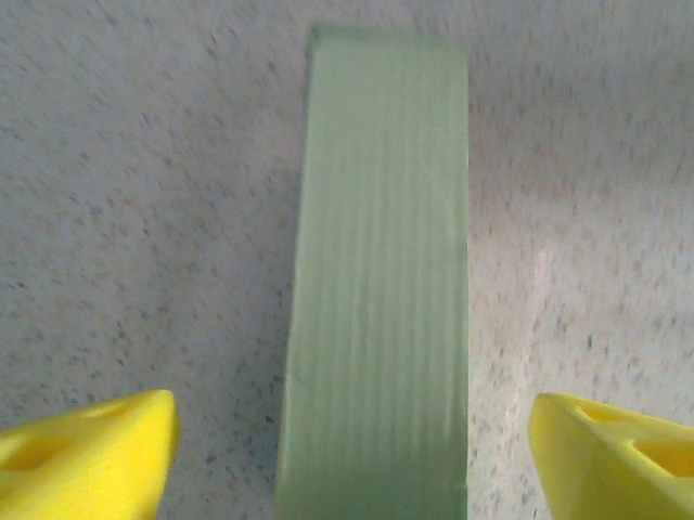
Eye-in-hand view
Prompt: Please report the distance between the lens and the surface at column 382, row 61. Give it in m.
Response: Close to 0.109 m.

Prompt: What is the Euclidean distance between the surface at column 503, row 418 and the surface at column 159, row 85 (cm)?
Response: That's roughly 23.3 cm.

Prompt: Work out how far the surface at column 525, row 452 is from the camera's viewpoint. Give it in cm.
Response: Close to 19.3 cm.

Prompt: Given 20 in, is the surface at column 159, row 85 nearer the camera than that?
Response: yes

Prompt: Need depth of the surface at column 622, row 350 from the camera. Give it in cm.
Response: The camera is 20.7 cm from the surface at column 622, row 350.

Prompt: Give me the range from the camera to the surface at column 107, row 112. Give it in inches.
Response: It's about 8.1 in away.

